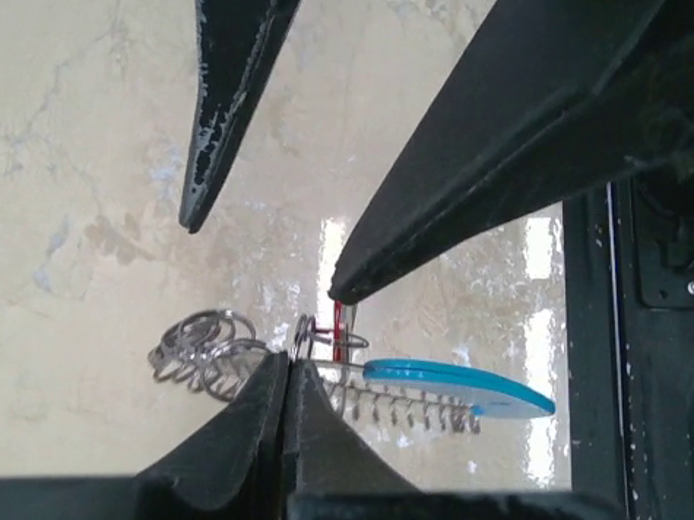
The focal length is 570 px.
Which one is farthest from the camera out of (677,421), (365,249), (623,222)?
(623,222)

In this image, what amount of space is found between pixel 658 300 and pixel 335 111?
0.999 feet

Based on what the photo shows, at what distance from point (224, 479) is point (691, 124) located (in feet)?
0.245

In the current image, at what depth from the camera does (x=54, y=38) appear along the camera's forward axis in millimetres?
568

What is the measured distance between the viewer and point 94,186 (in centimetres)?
52.1

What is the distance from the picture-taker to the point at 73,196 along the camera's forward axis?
1.710ft

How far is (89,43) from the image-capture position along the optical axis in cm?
56.2

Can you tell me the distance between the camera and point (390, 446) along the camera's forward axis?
1.437 feet

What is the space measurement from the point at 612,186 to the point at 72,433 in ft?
1.623

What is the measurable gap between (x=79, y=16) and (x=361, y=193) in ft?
1.158

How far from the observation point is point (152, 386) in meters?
0.468

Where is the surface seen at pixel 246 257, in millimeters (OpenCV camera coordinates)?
(-87, -2, 488)

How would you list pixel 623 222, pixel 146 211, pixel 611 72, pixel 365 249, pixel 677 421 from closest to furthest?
1. pixel 611 72
2. pixel 365 249
3. pixel 677 421
4. pixel 623 222
5. pixel 146 211

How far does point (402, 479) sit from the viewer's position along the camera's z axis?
7.5 cm

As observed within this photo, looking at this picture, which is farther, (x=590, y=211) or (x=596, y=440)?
(x=590, y=211)

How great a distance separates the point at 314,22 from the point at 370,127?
0.402 feet

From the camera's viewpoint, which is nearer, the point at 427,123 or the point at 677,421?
the point at 427,123

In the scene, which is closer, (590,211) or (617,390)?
(617,390)

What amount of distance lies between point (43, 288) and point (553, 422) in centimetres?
44.7

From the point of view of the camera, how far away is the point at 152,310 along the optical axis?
485 millimetres

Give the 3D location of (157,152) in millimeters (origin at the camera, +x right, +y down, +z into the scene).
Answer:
(-177, -99, 523)

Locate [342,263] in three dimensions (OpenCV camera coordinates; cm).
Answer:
(-0.1, 0.1, 12.3)

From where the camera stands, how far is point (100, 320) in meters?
0.488
